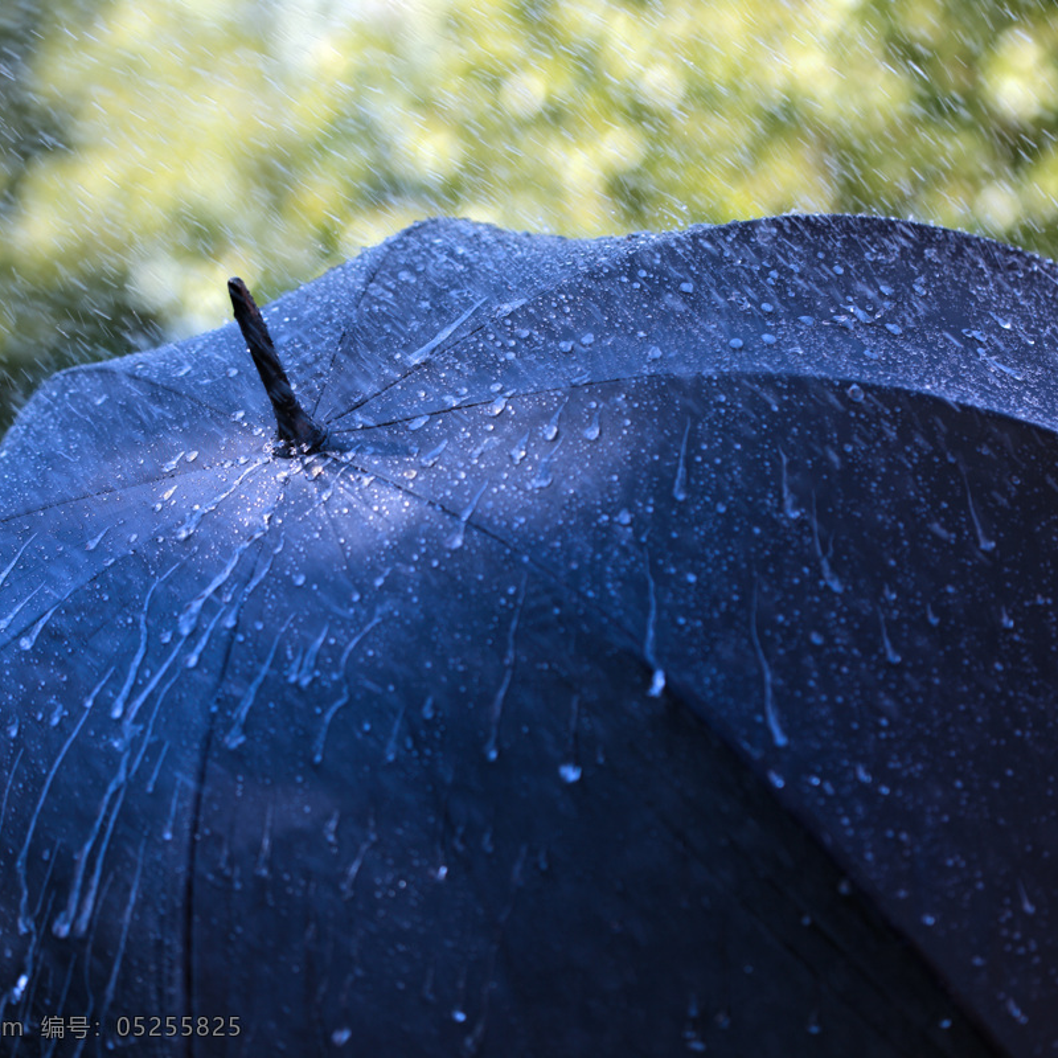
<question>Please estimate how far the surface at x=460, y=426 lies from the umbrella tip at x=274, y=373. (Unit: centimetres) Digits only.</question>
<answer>7.1</answer>
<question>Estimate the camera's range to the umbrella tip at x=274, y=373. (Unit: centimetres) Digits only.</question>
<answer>66.3</answer>
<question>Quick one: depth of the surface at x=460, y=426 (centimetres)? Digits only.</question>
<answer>66.6</answer>
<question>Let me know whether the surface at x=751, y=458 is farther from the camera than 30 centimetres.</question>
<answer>Yep</answer>
